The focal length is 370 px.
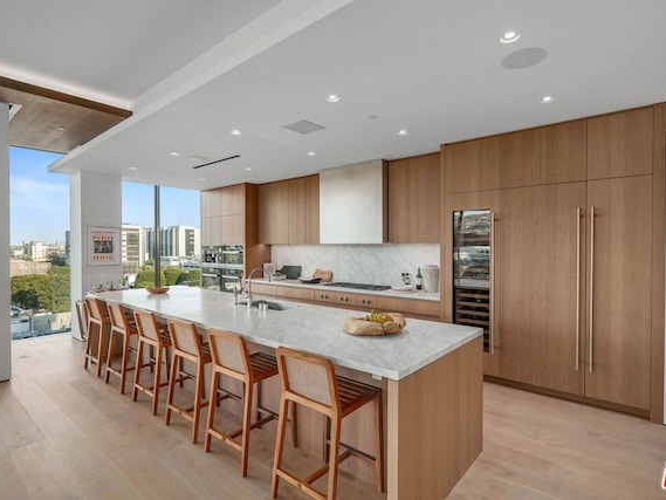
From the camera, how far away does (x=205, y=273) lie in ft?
23.9

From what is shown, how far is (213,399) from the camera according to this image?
98.9 inches

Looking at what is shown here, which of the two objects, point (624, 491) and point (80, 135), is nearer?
point (624, 491)

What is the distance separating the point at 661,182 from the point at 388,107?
2204mm

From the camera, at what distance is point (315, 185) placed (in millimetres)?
5738

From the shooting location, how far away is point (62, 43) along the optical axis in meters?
2.80

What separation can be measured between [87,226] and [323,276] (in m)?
3.58

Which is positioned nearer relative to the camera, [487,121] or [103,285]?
[487,121]

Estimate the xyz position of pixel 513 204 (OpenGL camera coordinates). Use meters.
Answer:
(1.75, 0.44, -3.49)

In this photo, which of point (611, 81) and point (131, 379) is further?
point (131, 379)

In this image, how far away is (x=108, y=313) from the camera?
4163 millimetres

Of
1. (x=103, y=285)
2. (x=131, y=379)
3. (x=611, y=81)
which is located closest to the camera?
(x=611, y=81)

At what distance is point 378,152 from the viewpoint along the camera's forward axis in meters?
4.44

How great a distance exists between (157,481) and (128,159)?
13.0 ft

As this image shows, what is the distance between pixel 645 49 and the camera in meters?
2.04

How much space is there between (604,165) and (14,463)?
15.9ft

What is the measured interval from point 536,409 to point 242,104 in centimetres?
355

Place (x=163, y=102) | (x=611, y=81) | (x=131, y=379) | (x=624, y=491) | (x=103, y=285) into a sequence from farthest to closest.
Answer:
(x=103, y=285)
(x=131, y=379)
(x=163, y=102)
(x=611, y=81)
(x=624, y=491)

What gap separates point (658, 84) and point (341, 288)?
12.2 feet

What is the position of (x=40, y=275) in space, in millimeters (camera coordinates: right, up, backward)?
(-4319, -380, -5548)

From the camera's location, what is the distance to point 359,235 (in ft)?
16.4

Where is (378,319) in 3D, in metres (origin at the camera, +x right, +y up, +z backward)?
(0.29, -0.44, -2.33)

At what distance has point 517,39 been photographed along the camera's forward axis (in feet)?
6.34
